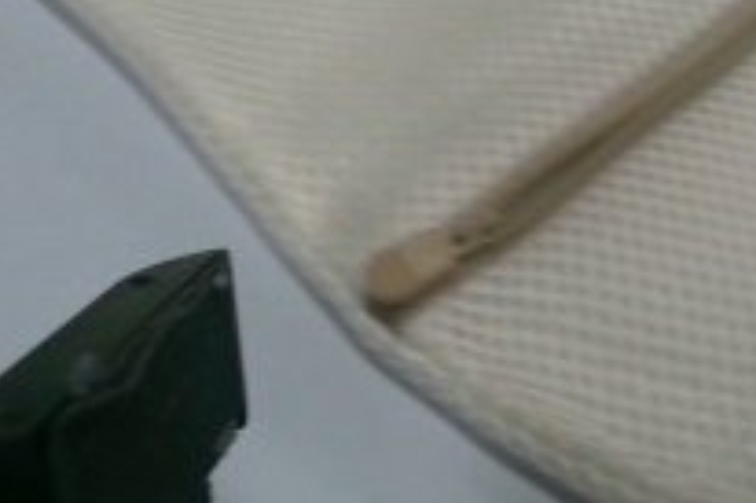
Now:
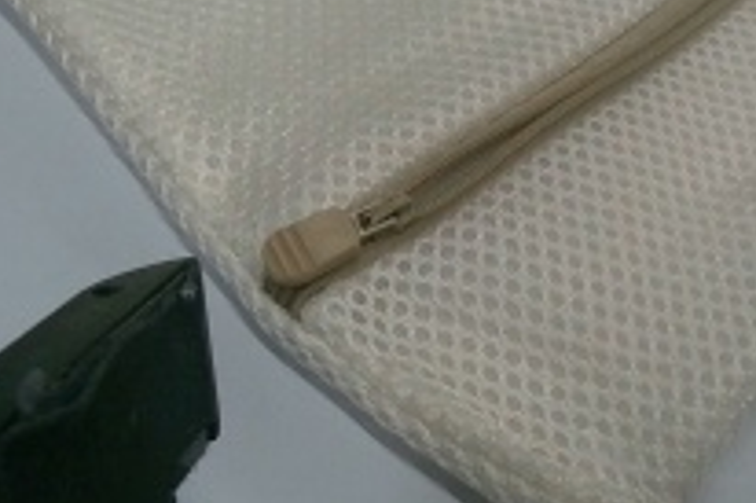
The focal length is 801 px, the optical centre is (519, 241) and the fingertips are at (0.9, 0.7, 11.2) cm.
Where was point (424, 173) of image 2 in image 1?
[512, 191]
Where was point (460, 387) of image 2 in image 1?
[559, 395]
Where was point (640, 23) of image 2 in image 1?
[712, 30]
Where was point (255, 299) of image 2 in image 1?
[358, 317]
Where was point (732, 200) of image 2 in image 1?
out of view
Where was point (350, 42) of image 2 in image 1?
[429, 67]
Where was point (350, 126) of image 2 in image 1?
[437, 148]
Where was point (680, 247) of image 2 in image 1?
out of view
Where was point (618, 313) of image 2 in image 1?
[708, 318]
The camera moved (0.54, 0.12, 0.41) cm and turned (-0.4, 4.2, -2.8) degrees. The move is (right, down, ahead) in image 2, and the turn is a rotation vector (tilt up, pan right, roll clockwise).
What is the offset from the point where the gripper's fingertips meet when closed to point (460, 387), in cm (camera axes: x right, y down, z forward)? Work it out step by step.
In image 1: (559, 395)
Lens distortion: small
Corrected for the turn = (559, 395) rotated by (0.4, -4.2, 2.8) degrees = (493, 389)
Shift in x = 493 - 460 = 33 px
Pixels from centre = 493 - 519 = -26 px
Depth = (focal length × move right - pixels from centre × move ahead) / shift = (801 × 0.54 - (-26) × 0.41) / 33 = (432.54 - (-10.66)) / 33 = 443.2 / 33 = 13.4 cm
Right of the camera = (x - centre x) × depth / focal length = (460 - 519) × 13.4 / 801 = -1.0 cm
Down from the camera = (y - centre y) × depth / focal length = (387 - 241) × 13.4 / 801 = 2.4 cm
From the fingertips = (right, down, depth) - fingertips = (-1.0, 2.4, 13.4) - (0.9, 0.7, 11.2) = (-1.9, 1.7, 2.2) cm
Between the fingers? no
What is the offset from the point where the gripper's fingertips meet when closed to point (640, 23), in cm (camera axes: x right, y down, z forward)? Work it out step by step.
In image 1: (712, 30)
Lens distortion: small
Corrected for the turn = (712, 30) rotated by (0.4, -4.2, 2.8) degrees = (661, 35)
Shift in x = 661 - 640 = 21 px
Pixels from centre = 661 - 519 = 142 px
Depth = (focal length × move right - pixels from centre × move ahead) / shift = (801 × 0.54 - 142 × 0.41) / 21 = (432.54 - 58.22) / 21 = 374.32 / 21 = 17.8 cm
Right of the camera = (x - centre x) × depth / focal length = (640 - 519) × 17.8 / 801 = 2.7 cm
Down from the camera = (y - centre y) × depth / focal length = (23 - 241) × 17.8 / 801 = -4.8 cm
From the fingertips = (right, down, depth) - fingertips = (2.7, -4.8, 17.8) - (0.9, 0.7, 11.2) = (1.8, -5.5, 6.6) cm
Between the fingers? no
